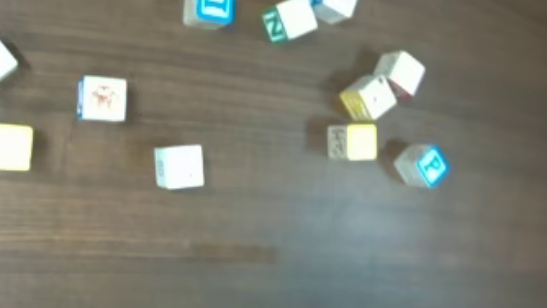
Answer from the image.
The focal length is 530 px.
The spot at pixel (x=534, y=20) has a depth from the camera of 61.1 cm.
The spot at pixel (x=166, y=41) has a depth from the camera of 41.6 cm.
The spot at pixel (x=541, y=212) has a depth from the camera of 61.9 cm.
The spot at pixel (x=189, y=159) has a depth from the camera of 39.6 cm.
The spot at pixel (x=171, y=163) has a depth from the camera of 39.0 cm.
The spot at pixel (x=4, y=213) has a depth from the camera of 36.0 cm.
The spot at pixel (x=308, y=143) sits 47.9 cm from the camera.
